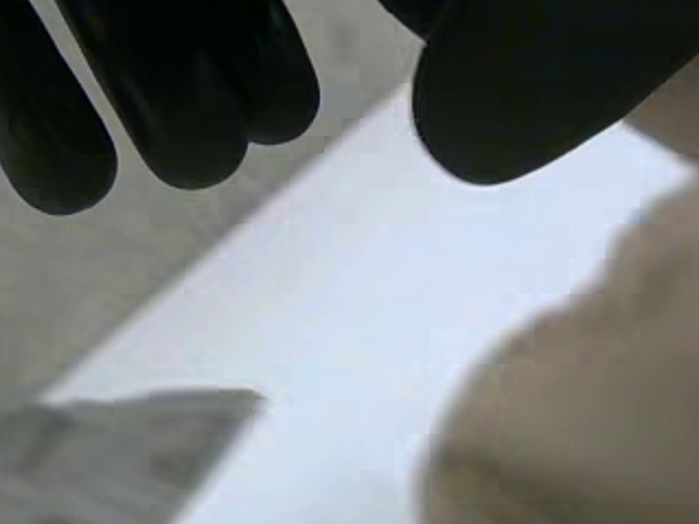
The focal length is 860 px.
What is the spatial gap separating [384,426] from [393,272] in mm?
133

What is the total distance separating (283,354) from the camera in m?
0.517

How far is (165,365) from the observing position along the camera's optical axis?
0.603m

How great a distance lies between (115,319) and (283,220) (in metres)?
0.166

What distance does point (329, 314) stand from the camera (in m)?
0.524

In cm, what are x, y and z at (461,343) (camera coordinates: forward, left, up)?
(42.6, -5.3, -3.9)

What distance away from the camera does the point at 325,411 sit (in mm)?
445

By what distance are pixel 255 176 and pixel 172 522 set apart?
0.388m

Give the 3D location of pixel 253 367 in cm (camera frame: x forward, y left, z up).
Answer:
(52.5, 5.9, -6.3)

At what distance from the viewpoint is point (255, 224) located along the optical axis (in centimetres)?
74.0

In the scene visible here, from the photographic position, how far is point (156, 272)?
0.733 metres

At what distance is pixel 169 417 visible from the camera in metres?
0.511

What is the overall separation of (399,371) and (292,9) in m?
0.434

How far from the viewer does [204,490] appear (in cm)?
44.5

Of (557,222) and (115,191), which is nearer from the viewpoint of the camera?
(557,222)

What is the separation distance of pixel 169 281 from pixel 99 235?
74mm

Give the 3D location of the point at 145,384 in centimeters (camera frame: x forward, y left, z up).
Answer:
(59.4, 14.1, -8.4)

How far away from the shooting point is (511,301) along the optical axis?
431 mm

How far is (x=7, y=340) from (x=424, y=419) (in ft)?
1.375

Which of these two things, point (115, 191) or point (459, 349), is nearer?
point (459, 349)
